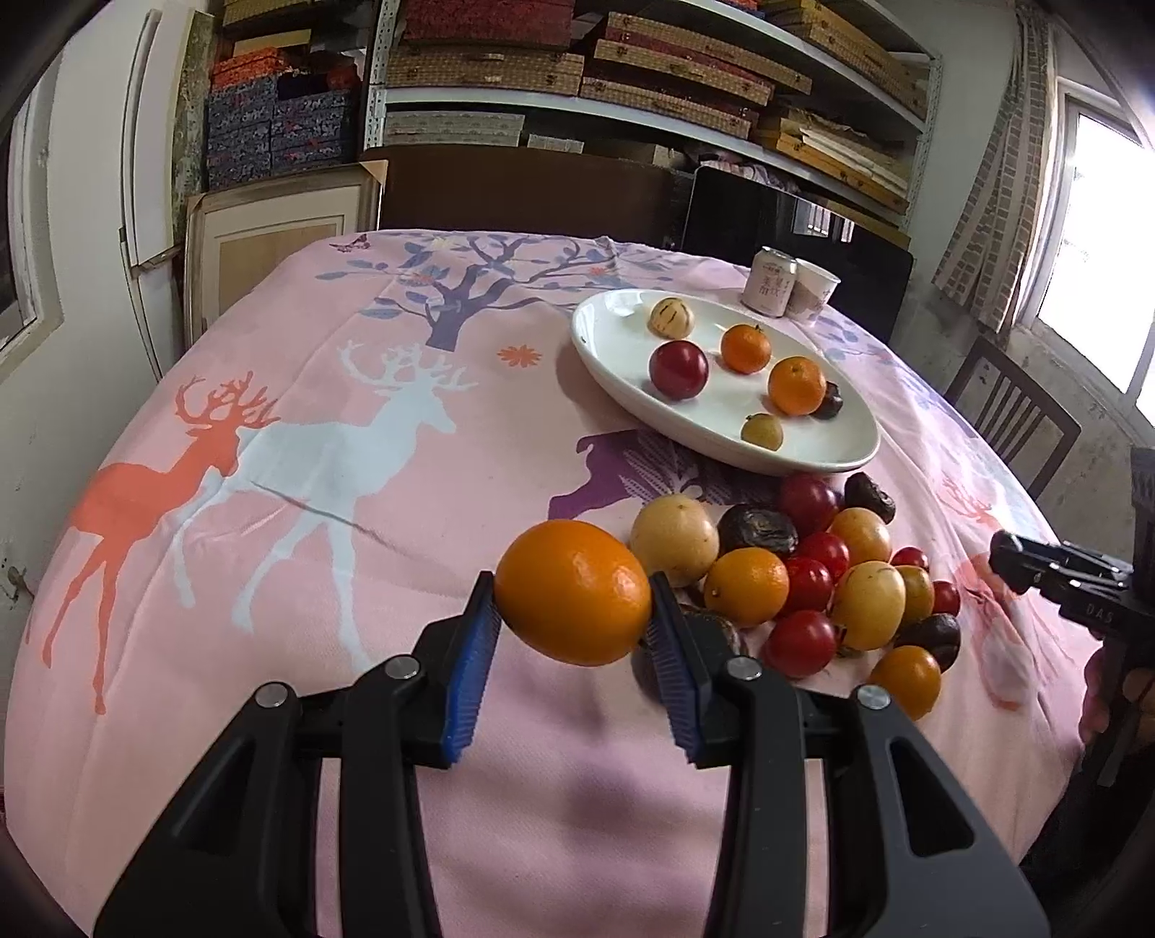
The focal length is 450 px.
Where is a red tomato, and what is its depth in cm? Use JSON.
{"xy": [800, 646], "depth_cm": 15.4}
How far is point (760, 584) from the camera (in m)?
0.167
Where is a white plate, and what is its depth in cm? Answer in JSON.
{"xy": [615, 343], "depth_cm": 34.4}
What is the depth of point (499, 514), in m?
0.210
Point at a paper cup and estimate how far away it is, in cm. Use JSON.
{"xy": [816, 284], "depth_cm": 51.1}
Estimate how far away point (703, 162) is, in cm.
110.0
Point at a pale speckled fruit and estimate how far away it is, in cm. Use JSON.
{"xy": [676, 535], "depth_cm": 17.8}
